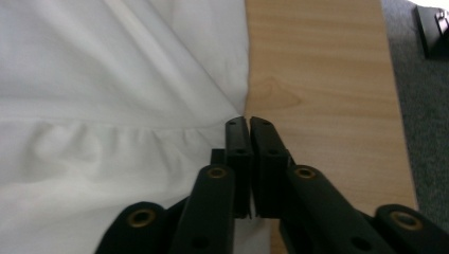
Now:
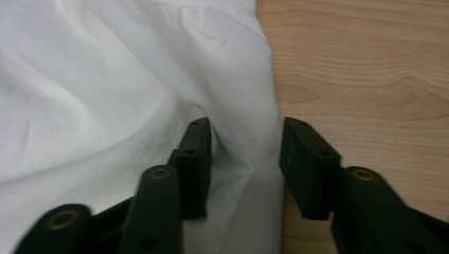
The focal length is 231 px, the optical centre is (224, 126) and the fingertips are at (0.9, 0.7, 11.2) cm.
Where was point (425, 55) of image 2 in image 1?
[284, 61]
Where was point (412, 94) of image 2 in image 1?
[270, 91]
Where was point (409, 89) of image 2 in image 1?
[268, 87]
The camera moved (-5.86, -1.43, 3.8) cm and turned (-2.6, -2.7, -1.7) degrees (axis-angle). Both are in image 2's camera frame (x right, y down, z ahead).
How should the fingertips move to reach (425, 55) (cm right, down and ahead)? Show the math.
Same point in image 1: (284, 61)
Lens distortion: small
Without the rotation = (284, 61) rotated by (2.6, 2.7, 1.7) degrees = (299, 51)
Parallax in x = 299 - 425 = -126 px
Pixels from centre = 299 - 224 = 75 px
Depth = (focal length × move right - pixels from centre × move ahead) / parallax = (231 × (-5.86) - 75 × 3.8) / (-126) = (-1353.66 - 285) / (-126) = -1638.66 / (-126) = 13.0 cm
Right of the camera = (x - centre x) × depth / focal length = (425 - 224) × 13.0 / 231 = 11.3 cm
Down from the camera = (y - centre y) × depth / focal length = (55 - 126) × 13.0 / 231 = -4.0 cm
From the fingertips = (right, down, depth) - fingertips = (11.3, -4.0, 13.0) - (0.9, 0.7, 11.2) = (10.4, -4.7, 1.8) cm
Would closing now pinch that exact spot? no
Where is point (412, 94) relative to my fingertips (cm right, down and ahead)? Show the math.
Same point in image 1: (270, 91)
Lens distortion: small
Without the rotation = (270, 91) rotated by (2.6, 2.7, 1.7) degrees = (283, 81)
Parallax in x = 283 - 412 = -129 px
Pixels from centre = 283 - 224 = 59 px
Depth = (focal length × move right - pixels from centre × move ahead) / parallax = (231 × (-5.86) - 59 × 3.8) / (-129) = (-1353.66 - 224.2) / (-129) = -1577.86 / (-129) = 12.2 cm
Right of the camera ≈ 10.1 cm
Down from the camera ≈ -1.7 cm
From the fingertips = (right, down, depth) - fingertips = (10.1, -1.7, 12.2) - (0.9, 0.7, 11.2) = (9.2, -2.4, 1.0) cm
Would closing now pinch that exact spot? no
